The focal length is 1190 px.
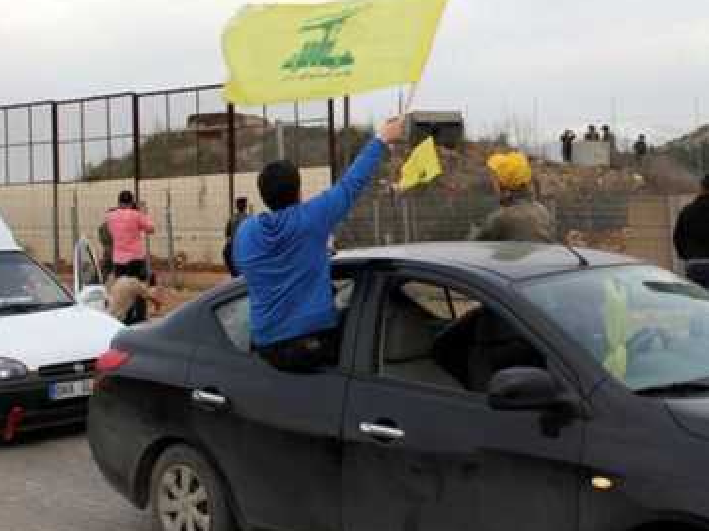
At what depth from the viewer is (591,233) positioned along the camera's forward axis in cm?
2059

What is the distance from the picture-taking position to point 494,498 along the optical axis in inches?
171

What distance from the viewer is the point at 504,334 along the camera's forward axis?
4.63m

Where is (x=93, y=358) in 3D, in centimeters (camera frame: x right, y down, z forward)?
(-197, 70, 907)

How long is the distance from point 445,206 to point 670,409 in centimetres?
1645

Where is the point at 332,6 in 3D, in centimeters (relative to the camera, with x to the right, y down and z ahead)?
(-20, -237, 1082)

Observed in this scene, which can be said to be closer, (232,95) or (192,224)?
(232,95)

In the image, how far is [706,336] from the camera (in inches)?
185

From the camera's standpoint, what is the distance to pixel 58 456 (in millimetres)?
8495

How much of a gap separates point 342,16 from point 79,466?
4303 millimetres

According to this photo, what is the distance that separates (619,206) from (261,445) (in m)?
15.8

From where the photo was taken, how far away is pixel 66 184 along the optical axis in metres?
29.8

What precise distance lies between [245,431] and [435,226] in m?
15.4

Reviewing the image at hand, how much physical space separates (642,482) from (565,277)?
45.5 inches

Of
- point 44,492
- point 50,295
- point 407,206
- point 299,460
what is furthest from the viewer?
point 407,206

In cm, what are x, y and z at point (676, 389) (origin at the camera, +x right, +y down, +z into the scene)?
(116, 45, 422)

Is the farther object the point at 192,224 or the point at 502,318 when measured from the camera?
the point at 192,224

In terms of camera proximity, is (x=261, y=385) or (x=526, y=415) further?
(x=261, y=385)

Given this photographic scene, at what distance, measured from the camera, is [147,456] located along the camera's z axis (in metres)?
5.95

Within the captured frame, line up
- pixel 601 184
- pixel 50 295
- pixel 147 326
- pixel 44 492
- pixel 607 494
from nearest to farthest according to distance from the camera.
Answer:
1. pixel 607 494
2. pixel 147 326
3. pixel 44 492
4. pixel 50 295
5. pixel 601 184

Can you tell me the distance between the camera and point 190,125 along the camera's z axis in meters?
26.9

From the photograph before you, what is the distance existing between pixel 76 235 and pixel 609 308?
869 inches

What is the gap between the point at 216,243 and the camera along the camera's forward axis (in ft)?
87.0
